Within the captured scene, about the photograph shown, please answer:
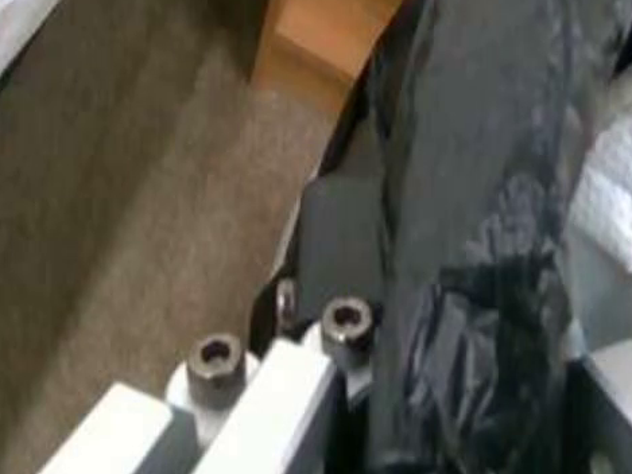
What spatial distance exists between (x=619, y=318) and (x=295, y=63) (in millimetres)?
498

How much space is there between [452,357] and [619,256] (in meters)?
0.14

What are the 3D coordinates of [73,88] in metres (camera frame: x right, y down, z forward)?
(-0.226, -0.105, 0.617)

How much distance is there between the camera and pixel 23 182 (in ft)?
1.87

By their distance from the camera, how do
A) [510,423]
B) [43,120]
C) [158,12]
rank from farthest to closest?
[158,12]
[43,120]
[510,423]

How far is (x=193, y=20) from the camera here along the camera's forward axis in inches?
26.94

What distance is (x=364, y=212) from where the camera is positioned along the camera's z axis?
0.383 feet

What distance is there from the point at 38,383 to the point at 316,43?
32.9 centimetres

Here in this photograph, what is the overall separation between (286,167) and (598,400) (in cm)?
57.5

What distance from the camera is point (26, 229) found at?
555 mm

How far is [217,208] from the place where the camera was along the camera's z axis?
612 millimetres

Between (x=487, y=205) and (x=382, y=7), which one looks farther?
(x=382, y=7)

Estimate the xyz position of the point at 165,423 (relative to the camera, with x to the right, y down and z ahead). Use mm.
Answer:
(-18, 17, 82)

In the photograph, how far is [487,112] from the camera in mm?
75

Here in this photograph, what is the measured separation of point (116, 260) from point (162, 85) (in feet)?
0.49

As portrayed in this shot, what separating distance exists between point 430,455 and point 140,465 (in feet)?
0.11

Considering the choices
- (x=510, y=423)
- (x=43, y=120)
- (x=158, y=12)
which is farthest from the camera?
(x=158, y=12)

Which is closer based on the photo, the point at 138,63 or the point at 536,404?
the point at 536,404

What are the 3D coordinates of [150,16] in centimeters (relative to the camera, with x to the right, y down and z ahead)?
(-17.0, -17.1, 67.2)

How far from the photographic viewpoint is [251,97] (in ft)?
2.20

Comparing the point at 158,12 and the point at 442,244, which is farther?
the point at 158,12

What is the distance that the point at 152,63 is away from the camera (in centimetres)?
65.0

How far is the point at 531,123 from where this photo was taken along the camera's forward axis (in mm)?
74
